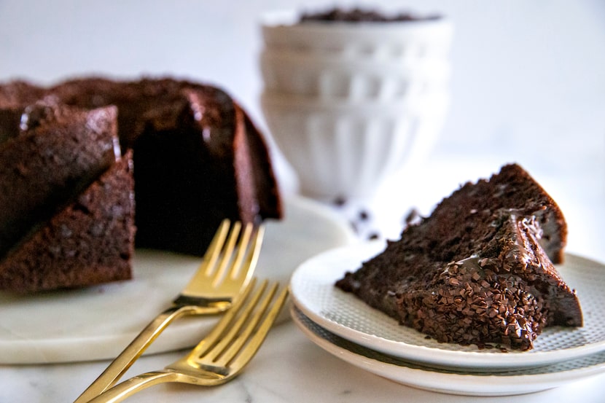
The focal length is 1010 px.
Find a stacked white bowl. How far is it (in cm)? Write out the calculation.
Location: (353, 98)
Edges: (267, 124), (450, 67)
Span in pixels = √((450 - 267)² + (124 - 67)²) = 192 px
True span ≈ 12.0 cm
Depth = focal length · true span / span in pixels = 1010 · 12.0 / 192 = 63.1 cm
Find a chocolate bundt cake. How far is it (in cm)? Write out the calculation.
Location: (476, 267)
Edges: (338, 286), (563, 245)
Span in pixels = √((563 - 338)² + (286 - 245)²) = 229 px
True span ≈ 9.8 cm
Depth = focal length · true span / span in pixels = 1010 · 9.8 / 229 = 43.2 cm
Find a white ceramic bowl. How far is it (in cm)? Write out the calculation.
Location: (358, 37)
Edges: (262, 31), (450, 41)
Span in pixels = √((450 - 262)² + (41 - 31)²) = 188 px
True span ≈ 11.5 cm
Depth = focal length · true span / span in pixels = 1010 · 11.5 / 188 = 61.8 cm
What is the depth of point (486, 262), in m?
0.42
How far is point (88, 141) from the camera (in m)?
0.49
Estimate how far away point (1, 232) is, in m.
0.49
